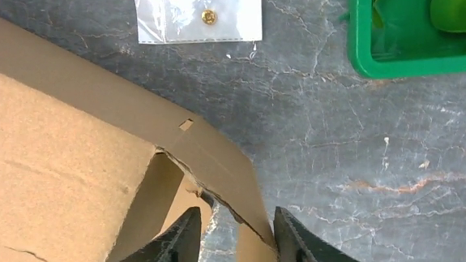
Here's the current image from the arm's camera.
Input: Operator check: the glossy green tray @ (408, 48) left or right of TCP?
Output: Right
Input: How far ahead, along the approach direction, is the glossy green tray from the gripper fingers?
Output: 17.7 cm
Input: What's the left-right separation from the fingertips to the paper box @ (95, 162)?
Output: Left 5.2 cm
